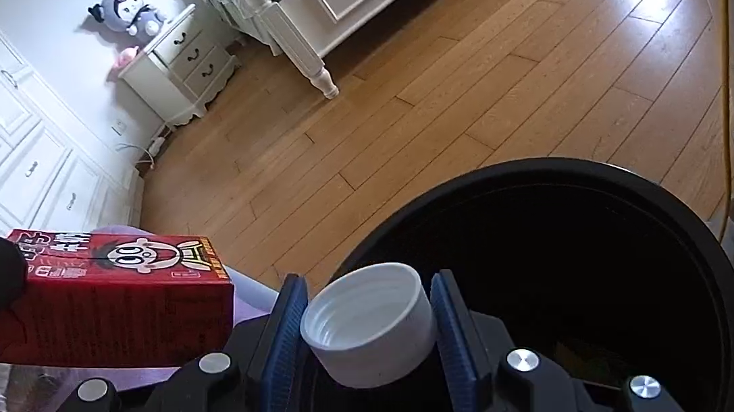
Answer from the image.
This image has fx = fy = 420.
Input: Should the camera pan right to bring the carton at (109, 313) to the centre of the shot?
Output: no
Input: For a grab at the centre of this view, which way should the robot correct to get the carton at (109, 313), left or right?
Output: left
